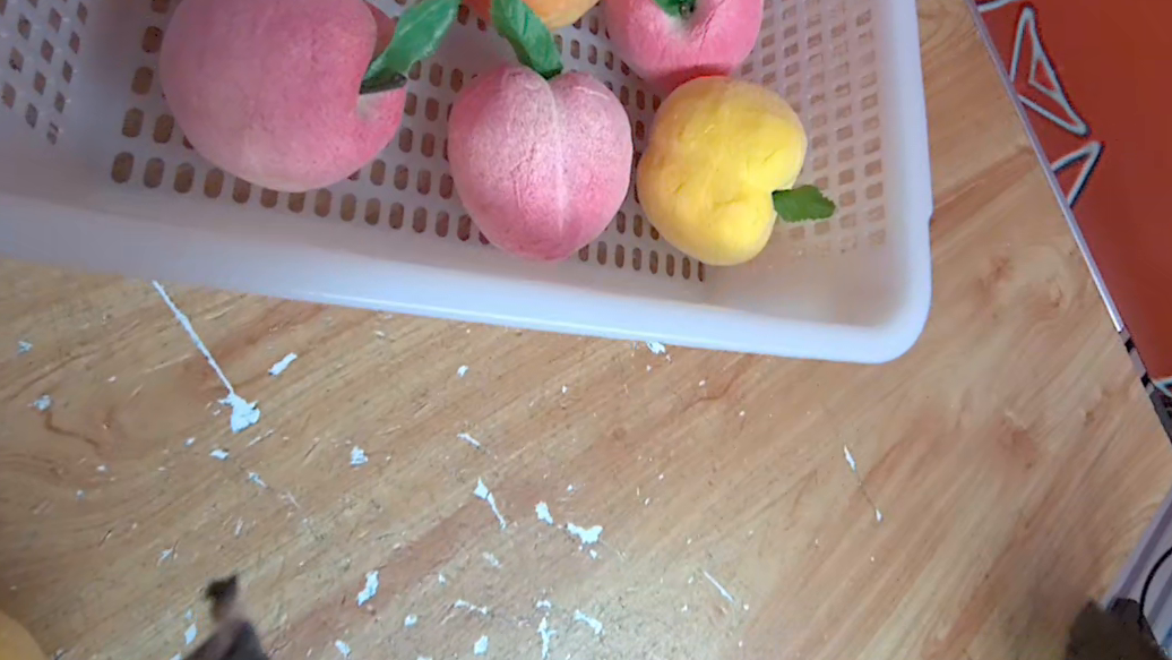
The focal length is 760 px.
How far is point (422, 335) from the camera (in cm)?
31.3
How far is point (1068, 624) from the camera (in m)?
0.470
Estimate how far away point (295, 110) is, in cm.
23.6
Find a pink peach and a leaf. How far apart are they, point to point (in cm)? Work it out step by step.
Pink peach: at (535, 134), depth ≈ 27.7 cm
Leaf: at (422, 26), depth ≈ 26.7 cm
Offset in the image plane ≈ 5.1 cm
Depth offset = 27.7 - 26.7 = 1.0 cm
Straight-line distance = √(offset in the image plane² + depth offset²) = √(5.1² + 1.0²) = 5.2 cm
